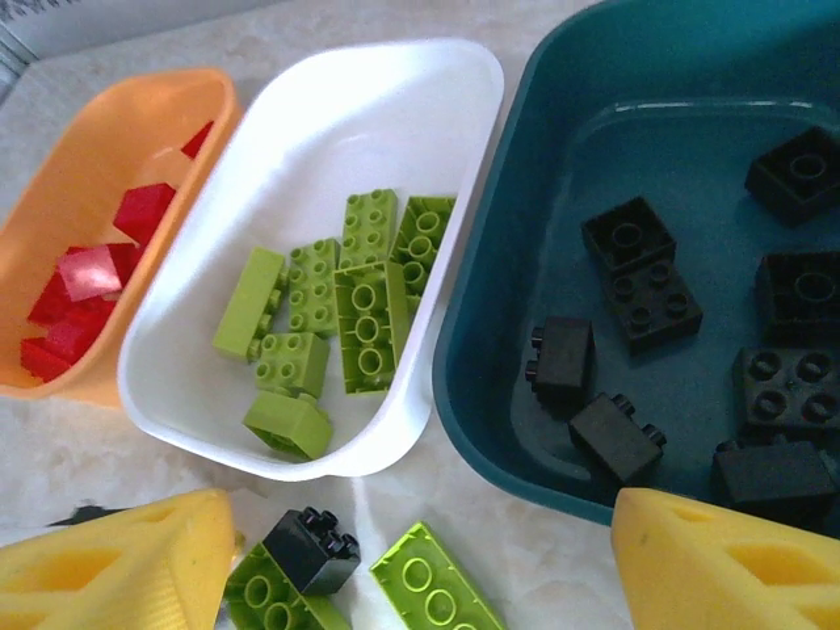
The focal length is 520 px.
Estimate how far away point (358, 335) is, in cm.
26.1
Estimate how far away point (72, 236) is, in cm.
39.5
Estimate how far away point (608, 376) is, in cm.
23.6
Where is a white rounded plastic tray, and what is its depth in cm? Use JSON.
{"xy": [398, 114], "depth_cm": 33.6}
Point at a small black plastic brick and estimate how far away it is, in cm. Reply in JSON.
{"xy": [794, 180], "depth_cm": 22.7}
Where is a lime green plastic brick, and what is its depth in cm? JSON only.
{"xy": [427, 587], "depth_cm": 21.6}
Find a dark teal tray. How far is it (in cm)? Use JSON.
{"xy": [654, 99], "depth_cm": 28.4}
